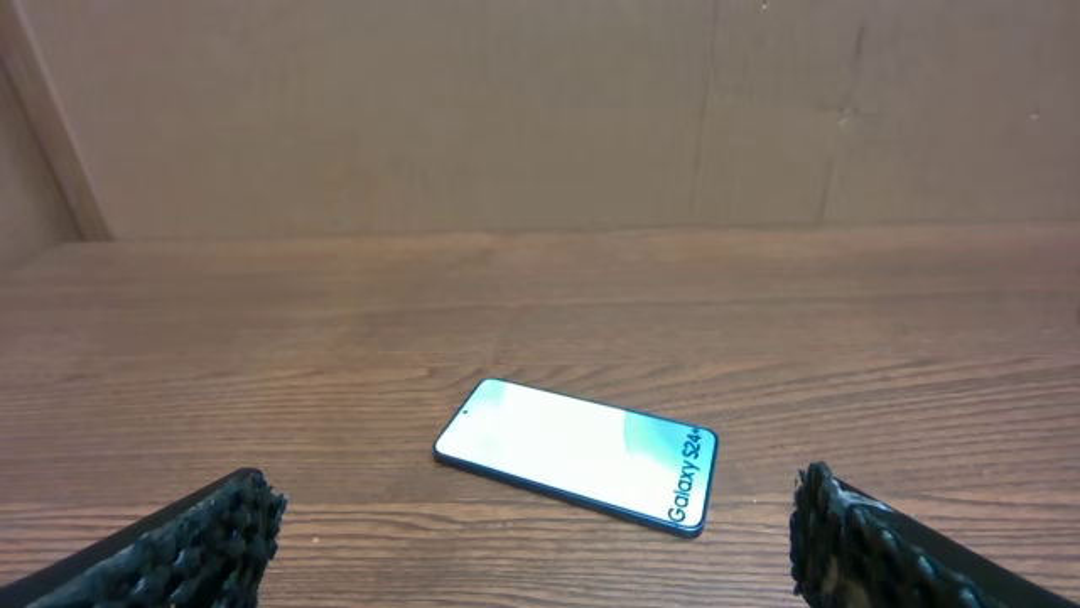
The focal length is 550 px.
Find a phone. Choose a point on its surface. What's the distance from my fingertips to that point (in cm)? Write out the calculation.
Where the fingertips would meet: at (536, 499), depth: about 9.5 cm
Phone: at (613, 458), depth: about 31.4 cm
Forward = object depth - fingertip depth = 31.4 - 9.5 = 21.9 cm
Right of the fingertips: about 4.2 cm
Down from the fingertips: about 5.4 cm
Distance = sqrt(forward^2 + right^2 + down^2) = sqrt(21.9^2 + 4.2^2 + 5.4^2) = 22.9 cm
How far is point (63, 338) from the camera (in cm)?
45.4
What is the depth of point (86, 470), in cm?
32.7
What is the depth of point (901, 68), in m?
0.541
